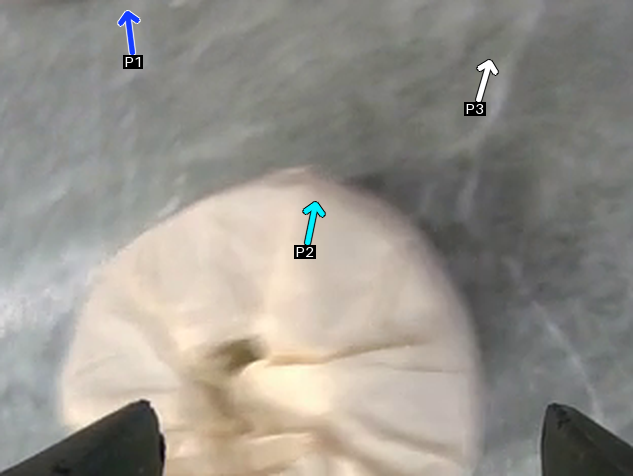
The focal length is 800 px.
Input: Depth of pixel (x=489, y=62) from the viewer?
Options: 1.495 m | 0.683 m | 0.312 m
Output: 0.312 m
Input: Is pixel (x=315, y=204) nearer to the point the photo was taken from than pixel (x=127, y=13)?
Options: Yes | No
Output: Yes
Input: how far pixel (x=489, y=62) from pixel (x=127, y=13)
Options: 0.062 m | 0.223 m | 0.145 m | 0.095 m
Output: 0.145 m
